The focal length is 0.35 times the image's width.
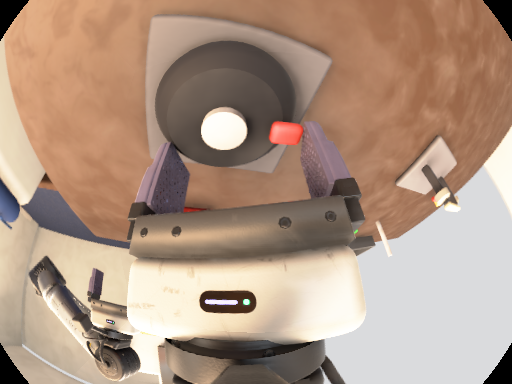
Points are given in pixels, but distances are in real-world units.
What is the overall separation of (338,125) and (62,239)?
4.625m

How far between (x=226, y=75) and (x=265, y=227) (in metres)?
0.080

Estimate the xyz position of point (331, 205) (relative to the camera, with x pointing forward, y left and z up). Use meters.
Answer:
(0.065, -0.029, -0.005)

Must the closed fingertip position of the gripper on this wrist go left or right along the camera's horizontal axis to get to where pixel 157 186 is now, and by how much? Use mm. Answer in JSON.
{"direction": "left", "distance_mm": 45}

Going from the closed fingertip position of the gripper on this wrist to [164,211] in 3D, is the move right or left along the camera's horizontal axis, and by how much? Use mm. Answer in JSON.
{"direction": "left", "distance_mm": 43}

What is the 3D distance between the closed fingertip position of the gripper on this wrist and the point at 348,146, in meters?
0.130

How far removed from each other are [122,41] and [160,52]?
0.038 m

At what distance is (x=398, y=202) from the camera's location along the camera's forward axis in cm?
32.1

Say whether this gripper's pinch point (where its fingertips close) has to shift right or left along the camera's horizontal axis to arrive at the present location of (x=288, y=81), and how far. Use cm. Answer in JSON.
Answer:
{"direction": "right", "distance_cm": 3.3}

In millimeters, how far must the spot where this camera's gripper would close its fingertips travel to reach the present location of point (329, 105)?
91

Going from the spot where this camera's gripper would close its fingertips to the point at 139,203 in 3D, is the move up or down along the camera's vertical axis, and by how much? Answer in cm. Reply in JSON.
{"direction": "down", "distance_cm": 3.7}

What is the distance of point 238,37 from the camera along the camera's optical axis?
0.269 feet

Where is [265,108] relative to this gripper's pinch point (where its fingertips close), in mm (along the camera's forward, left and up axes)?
(-26, -18, 20)

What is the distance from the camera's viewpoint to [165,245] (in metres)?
0.064

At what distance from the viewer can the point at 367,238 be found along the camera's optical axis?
18.43 inches

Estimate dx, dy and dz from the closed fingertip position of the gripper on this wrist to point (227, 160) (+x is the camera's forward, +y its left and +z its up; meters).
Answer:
(0.006, 0.009, -0.007)

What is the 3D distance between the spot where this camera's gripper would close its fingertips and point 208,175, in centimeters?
8.0

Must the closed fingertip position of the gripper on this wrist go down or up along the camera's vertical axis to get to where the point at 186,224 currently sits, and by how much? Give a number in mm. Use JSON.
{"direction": "down", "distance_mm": 44}

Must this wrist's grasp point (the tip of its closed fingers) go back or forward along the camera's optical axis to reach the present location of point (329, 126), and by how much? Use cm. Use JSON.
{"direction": "forward", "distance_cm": 3.0}

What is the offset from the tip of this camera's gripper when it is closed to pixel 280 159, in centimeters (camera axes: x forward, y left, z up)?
(4.9, -3.7, 0.2)
